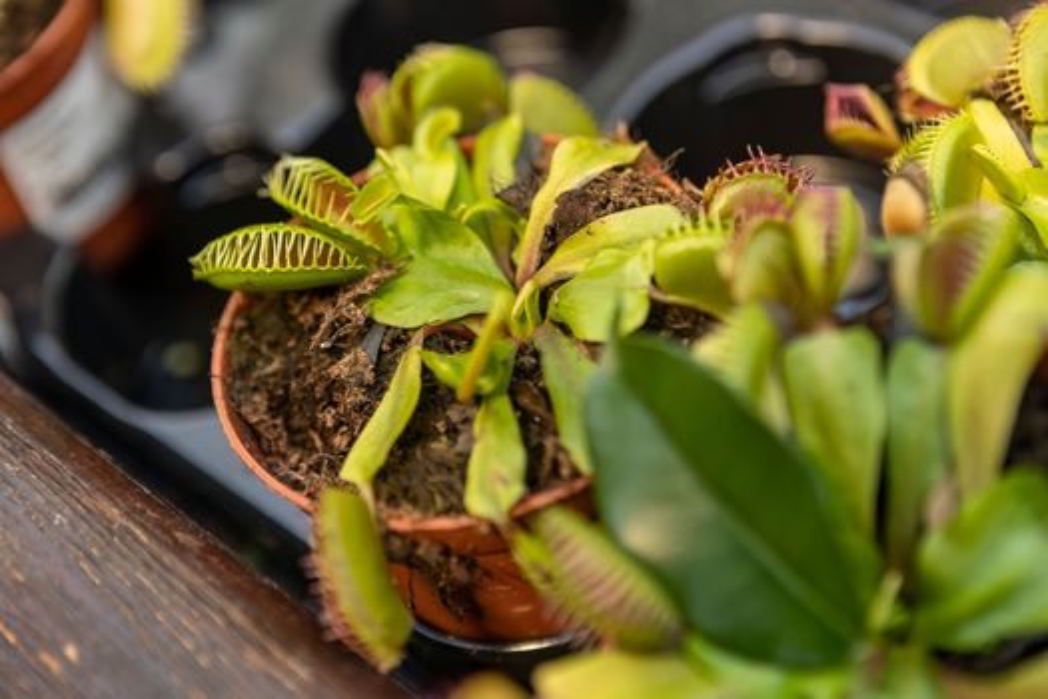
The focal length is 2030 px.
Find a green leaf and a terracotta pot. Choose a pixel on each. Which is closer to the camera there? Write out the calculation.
Green leaf: at (723, 510), depth ~ 28.3 cm
Terracotta pot: at (456, 530), depth ~ 33.5 cm
Compare the depths: 28.3 < 33.5
Answer: green leaf
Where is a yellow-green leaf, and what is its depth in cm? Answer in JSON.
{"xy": [386, 422], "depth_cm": 34.2}
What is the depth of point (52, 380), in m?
0.451
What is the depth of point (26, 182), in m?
0.465
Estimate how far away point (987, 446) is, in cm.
28.7
